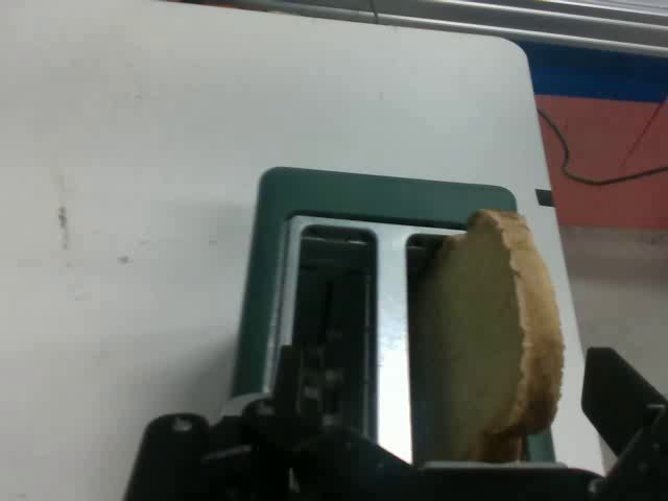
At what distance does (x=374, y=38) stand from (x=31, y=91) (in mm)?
315

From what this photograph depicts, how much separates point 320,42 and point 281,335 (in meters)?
0.43

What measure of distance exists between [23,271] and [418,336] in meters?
0.29

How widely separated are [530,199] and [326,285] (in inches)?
10.32

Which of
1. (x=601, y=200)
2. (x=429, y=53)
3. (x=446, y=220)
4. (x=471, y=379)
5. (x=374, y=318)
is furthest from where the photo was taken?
(x=601, y=200)

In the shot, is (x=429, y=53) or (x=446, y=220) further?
(x=429, y=53)

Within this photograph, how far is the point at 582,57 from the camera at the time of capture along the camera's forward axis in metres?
0.88

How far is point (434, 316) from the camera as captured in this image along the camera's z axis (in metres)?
0.28

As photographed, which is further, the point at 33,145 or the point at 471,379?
the point at 33,145

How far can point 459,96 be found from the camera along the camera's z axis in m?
0.58

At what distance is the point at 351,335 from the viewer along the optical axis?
33.2 centimetres

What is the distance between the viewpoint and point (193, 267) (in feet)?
1.49

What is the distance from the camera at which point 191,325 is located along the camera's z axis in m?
0.43

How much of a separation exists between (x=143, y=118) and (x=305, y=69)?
0.15 metres

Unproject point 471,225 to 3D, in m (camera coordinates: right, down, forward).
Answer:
(0.056, -0.010, 0.257)

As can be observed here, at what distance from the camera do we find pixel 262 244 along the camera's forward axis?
282mm

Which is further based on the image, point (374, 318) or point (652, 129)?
point (652, 129)

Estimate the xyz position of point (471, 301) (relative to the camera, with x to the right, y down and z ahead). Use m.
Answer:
(0.053, 0.020, 0.246)

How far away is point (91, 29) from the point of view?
591mm

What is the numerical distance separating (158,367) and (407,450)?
0.23 meters

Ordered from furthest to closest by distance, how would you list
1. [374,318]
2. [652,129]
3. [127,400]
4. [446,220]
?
[652,129] > [127,400] > [446,220] > [374,318]

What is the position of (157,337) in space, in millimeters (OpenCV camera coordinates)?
(-117, 58, 419)

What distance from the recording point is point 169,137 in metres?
0.52
